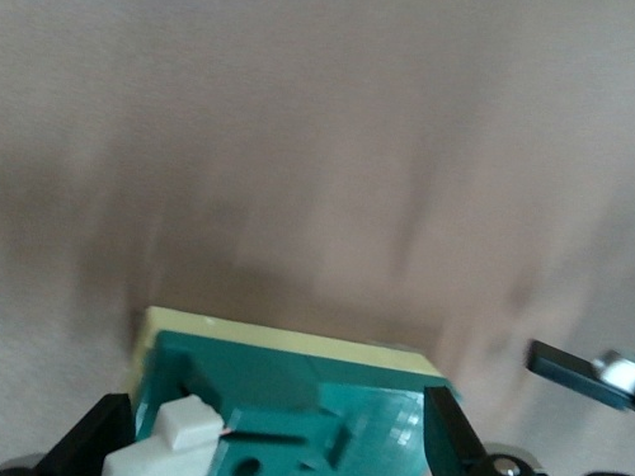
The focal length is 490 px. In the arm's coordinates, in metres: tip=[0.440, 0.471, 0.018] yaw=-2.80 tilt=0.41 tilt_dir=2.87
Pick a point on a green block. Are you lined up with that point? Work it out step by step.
Green block: pixel (310, 401)
Going straight down, the gripper lands at: (279, 396)
Offset right in the picture ≈ 0.005 m
Offset up in the picture ≈ 0.011 m
Picture right, in the arm's axes = (cos(yaw), sin(yaw)) = (cos(-2.80), sin(-2.80)) = (-0.942, -0.335)
Picture up, in the arm's axes = (-sin(yaw), cos(yaw)) = (0.335, -0.942)
Move = offset right × picture right + offset up × picture up = 0.005 × (-0.942, -0.335) + 0.011 × (0.335, -0.942) = (-0.001, -0.012) m
Goal = tip + move = (0.440, 0.471) + (-0.001, -0.012) = (0.439, 0.459) m
Length of the move = √((-0.001)² + (-0.012)²) = 0.012 m
Lined up (within 0.02 m)? 0.012 < 0.02, so yes
